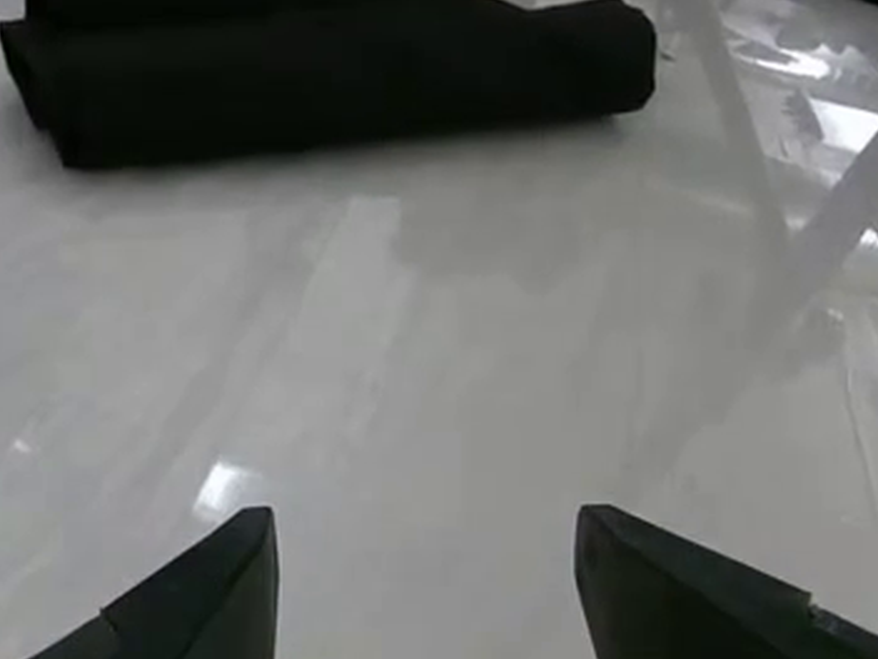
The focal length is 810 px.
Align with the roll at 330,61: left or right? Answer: left
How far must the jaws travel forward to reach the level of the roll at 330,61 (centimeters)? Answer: 19.9 centimeters
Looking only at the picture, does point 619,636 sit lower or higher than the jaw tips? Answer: lower
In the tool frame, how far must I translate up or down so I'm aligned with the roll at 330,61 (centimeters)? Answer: 7.3 centimeters up
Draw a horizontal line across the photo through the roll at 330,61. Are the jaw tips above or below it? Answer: below
